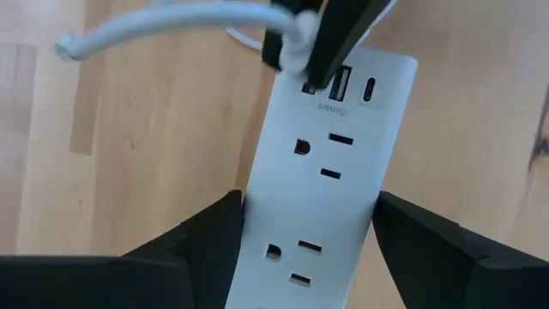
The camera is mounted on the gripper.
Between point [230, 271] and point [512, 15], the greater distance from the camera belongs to point [512, 15].
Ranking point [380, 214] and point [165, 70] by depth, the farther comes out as point [165, 70].
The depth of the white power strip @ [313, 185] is 10 centimetres.
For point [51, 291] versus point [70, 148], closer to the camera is point [51, 291].
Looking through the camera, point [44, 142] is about 17 centimetres away.
